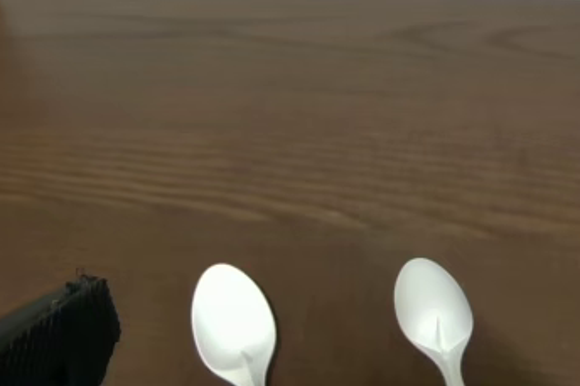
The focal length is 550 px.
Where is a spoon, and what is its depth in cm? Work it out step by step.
Position in the image: (233, 324)
Edge pixels: (194, 340), (275, 340)
Apparent size = 275 - 194 = 81 px
Real size ≈ 3.9 cm
Depth = focal length × real size / apparent size = 550 × 3.9 / 81 = 26.5 cm
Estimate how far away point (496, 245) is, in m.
0.313
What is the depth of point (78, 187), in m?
0.361
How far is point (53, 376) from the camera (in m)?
0.081
